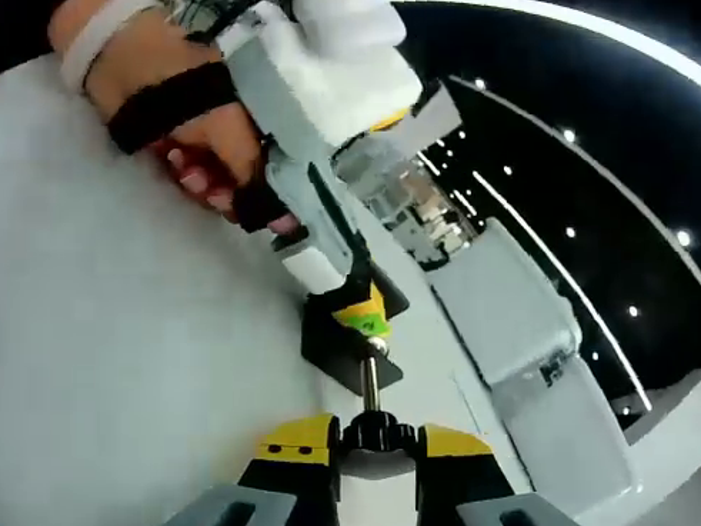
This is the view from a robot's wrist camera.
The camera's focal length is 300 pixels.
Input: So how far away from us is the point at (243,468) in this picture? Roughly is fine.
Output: 8 centimetres
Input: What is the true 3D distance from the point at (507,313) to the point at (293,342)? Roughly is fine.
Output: 68 centimetres
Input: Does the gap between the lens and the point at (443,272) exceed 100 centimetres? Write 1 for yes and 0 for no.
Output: 0
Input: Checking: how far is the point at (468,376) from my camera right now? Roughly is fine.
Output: 56 centimetres
